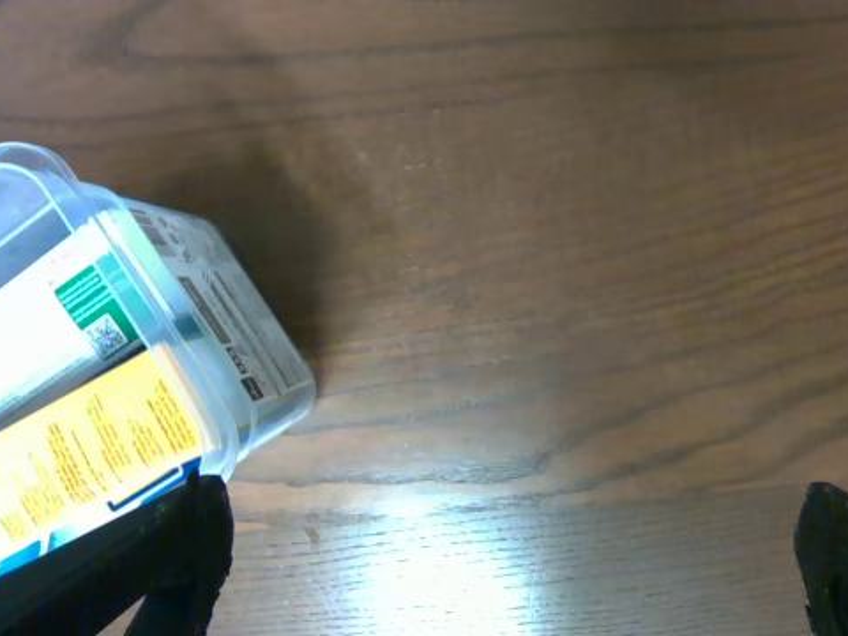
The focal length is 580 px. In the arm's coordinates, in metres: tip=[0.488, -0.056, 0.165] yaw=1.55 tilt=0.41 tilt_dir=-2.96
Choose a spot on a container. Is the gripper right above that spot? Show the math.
Container: pixel (99, 274)
Going straight down, the gripper lands at: (545, 382)
Error right in the image ≈ -0.148 m
Error up in the image ≈ 0.045 m
Image right, in the arm's axes = (cos(yaw), sin(yaw)) = (cos(1.55), sin(1.55)) = (0.021, 1.000)
Image up, in the arm's axes = (-sin(yaw), cos(yaw)) = (-1.000, 0.021)
Move = error right · image right + error up · image up = -0.148 · (0.021, 1.000) + 0.045 · (-1.000, 0.021) = (-0.048, -0.147) m
New position = tip + move = (0.488, -0.056) + (-0.048, -0.147) = (0.440, -0.203) m
Distance to move = √((-0.048)² + (-0.147)²) = 0.155 m
Lined up (within 0.02 m)? 0.155 ≥ 0.02, so no
